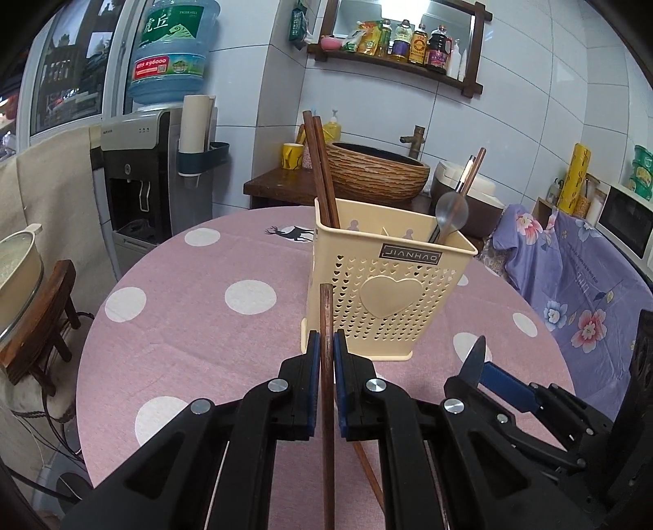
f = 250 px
range offset pixel (349, 131) behind pixel (442, 395) ... 756 millimeters.
distance camera to pixel (376, 435) ... 68 millimeters.
pixel (451, 356) or pixel (294, 134) farther away ... Pixel (294, 134).
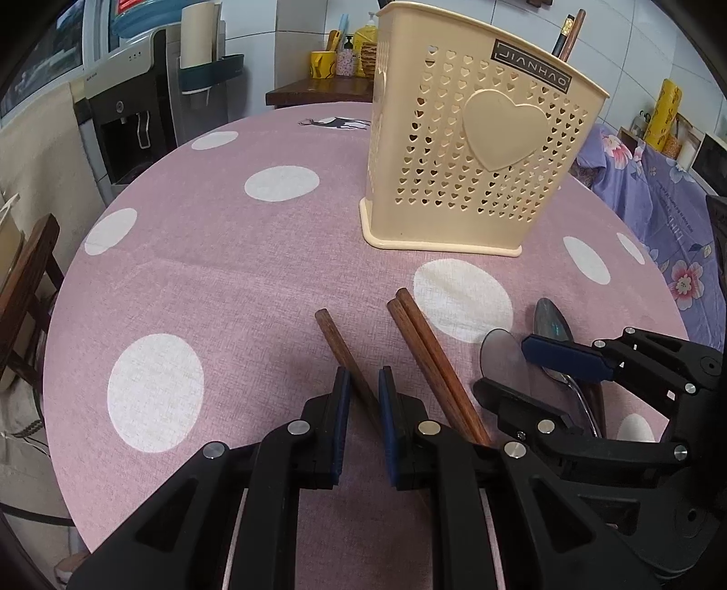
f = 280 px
distance camera to pixel (372, 350) ... 142 millimeters.
pixel (167, 111) or pixel (501, 145) farther away ... Pixel (167, 111).
